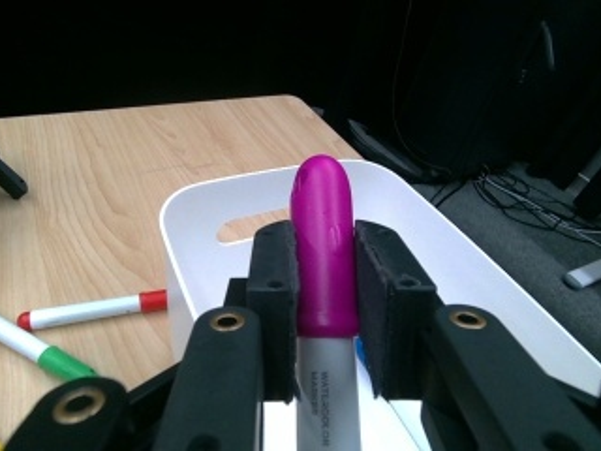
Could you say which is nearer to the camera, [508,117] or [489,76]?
[489,76]

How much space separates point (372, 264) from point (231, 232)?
36.3 centimetres

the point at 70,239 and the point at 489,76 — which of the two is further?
the point at 489,76

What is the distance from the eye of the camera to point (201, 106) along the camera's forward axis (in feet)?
2.015

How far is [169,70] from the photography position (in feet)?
3.490

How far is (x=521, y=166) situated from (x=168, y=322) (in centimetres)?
216.9

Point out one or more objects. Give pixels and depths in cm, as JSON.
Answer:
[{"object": "purple-capped marker", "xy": [323, 247], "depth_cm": 10.0}]

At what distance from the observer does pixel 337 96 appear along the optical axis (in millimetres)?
1623

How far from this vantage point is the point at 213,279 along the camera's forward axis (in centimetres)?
31.9

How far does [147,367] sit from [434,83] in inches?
59.33

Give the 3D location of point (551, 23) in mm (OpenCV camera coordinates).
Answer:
(822, -663, 1355)

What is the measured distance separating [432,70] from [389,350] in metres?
1.615

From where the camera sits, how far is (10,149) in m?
0.457

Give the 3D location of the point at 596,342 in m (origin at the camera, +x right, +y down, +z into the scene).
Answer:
(0.950, 0.377, 1.330)

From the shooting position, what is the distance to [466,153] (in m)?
1.636

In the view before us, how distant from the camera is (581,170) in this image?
1.938 m

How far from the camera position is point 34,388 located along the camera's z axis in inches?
11.12

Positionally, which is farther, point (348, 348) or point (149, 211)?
point (149, 211)
